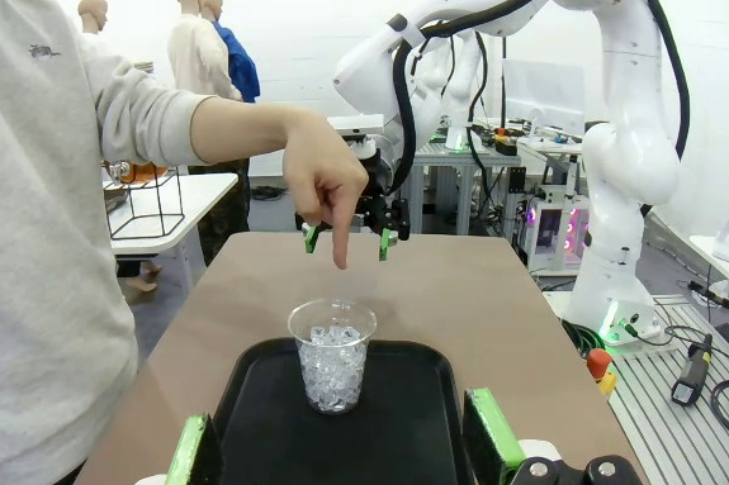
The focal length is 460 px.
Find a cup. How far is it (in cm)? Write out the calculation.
Location: (334, 329)
Opposite edges: (332, 300), (332, 413)
Size in pixels = 413 - 300 = 113 px
Physical size ≈ 12.5 cm
Depth = focal length × physical size / size in pixels = 460 × 12.5 / 113 = 50.9 cm
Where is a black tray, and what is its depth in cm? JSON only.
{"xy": [364, 484], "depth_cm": 41.1}
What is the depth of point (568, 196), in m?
2.546
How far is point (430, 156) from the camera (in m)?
2.271
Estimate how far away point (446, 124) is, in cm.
266.5
